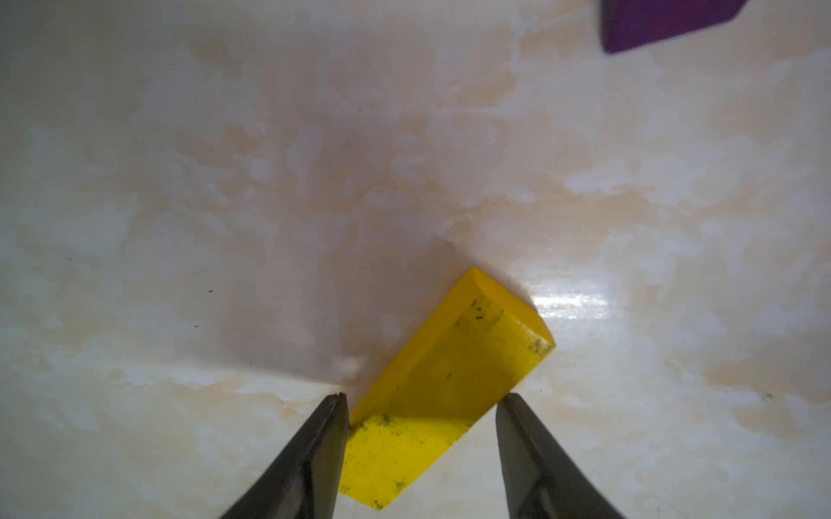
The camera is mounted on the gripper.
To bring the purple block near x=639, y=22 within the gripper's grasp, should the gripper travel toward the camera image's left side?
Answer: No.
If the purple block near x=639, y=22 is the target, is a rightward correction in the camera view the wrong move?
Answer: No.
